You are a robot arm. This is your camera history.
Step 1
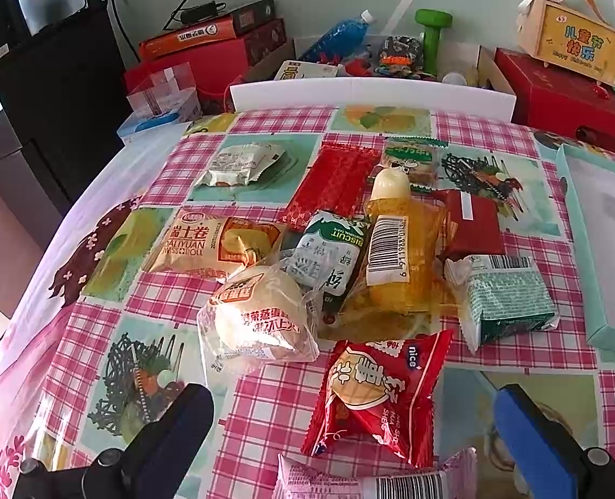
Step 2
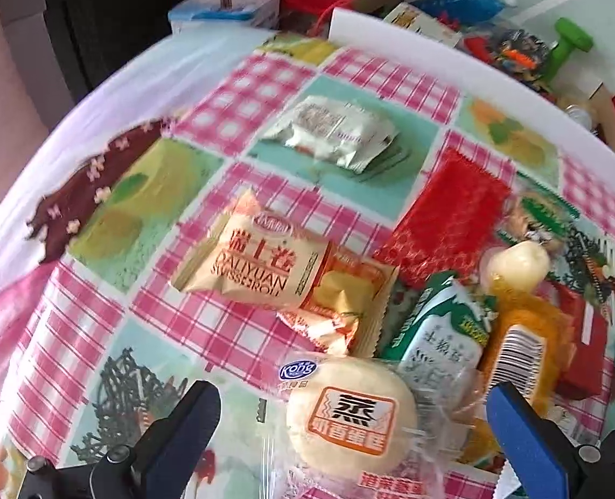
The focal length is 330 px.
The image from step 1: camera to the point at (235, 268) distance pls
I'd estimate 0.236 meters.
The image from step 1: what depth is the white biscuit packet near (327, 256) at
The white biscuit packet near (327, 256) sits about 0.218 meters away.
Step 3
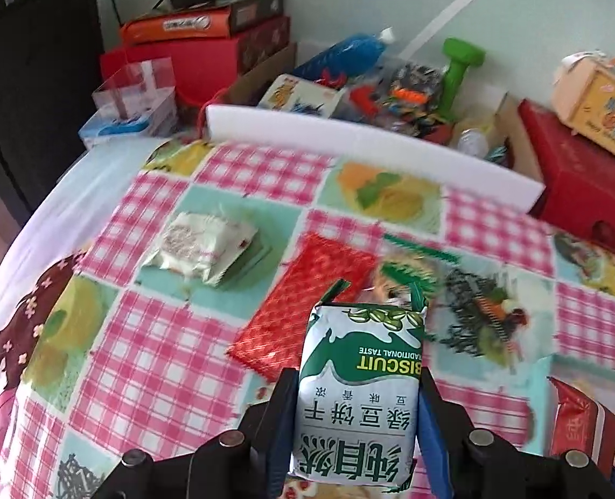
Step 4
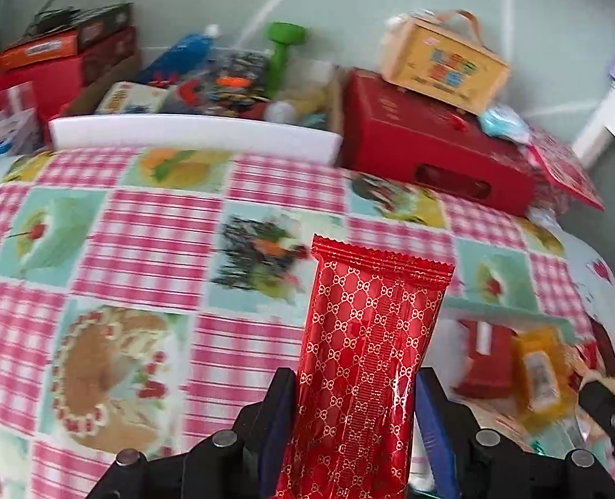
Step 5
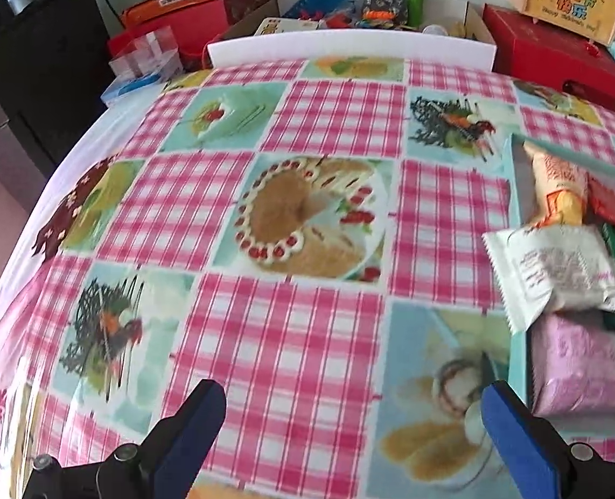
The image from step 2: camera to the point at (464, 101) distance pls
It's roughly 0.275 meters from the lens.
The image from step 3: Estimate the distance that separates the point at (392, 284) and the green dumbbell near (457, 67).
Close to 0.449 meters.
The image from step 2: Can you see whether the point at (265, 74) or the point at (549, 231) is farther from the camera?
The point at (265, 74) is more distant.
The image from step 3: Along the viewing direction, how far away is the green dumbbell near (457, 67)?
It's roughly 0.459 meters from the lens.
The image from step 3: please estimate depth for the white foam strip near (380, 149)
About 0.342 meters from the camera.
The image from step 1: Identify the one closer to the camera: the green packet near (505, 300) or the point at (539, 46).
It's the green packet near (505, 300).
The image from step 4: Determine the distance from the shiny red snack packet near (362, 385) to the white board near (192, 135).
~0.366 meters
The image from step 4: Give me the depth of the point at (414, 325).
I'd say 0.113 meters.
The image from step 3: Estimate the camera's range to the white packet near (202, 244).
It's roughly 0.251 meters from the lens.
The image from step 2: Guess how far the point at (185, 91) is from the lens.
Approximately 0.262 meters.
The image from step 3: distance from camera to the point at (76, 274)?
Estimated at 0.255 meters.
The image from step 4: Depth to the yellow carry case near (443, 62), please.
Somewhere near 0.480 meters.
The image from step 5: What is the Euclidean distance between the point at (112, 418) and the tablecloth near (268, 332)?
0.129 meters or so.
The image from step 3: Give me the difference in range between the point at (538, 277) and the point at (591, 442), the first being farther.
Looks like 0.164 meters.
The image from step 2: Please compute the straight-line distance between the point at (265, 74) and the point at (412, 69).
Around 0.146 meters.
